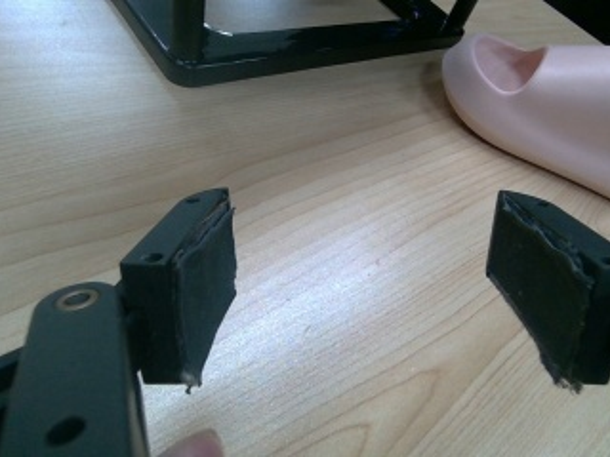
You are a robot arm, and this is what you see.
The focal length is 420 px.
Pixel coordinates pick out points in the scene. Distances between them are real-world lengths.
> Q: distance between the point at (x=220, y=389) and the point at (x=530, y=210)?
Approximately 113 mm.
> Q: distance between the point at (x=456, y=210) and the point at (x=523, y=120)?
Approximately 86 mm.
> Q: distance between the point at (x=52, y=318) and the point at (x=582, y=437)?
Approximately 197 mm.
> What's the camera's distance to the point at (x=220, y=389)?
144 mm.
